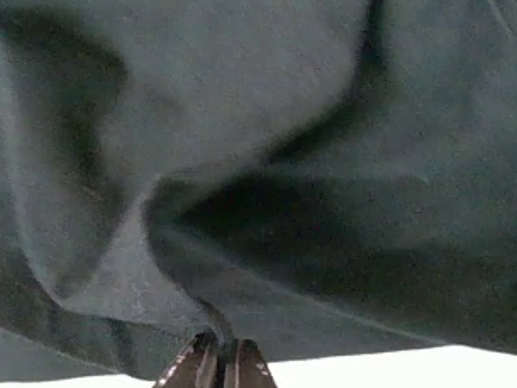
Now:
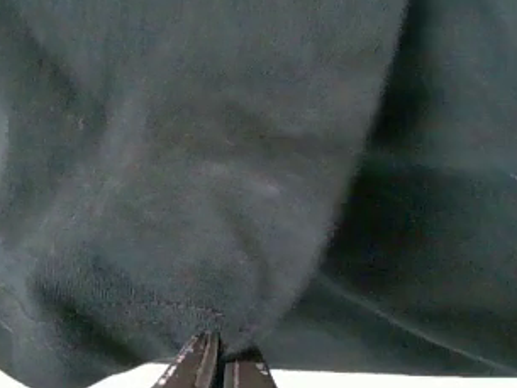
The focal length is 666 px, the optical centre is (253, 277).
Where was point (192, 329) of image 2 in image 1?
moved
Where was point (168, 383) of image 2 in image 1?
on the gripper
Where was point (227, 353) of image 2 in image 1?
on the gripper
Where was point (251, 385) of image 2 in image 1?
on the gripper
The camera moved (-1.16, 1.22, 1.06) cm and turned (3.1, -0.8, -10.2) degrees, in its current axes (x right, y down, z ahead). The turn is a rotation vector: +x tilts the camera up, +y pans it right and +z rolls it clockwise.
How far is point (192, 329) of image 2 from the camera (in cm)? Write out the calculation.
Same point in image 1: it moved, so can't triangulate
Depth ≈ 15.2 cm
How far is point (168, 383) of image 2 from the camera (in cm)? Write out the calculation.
Same point in image 1: it moves with the camera, so can't triangulate
Depth ≈ 10.9 cm
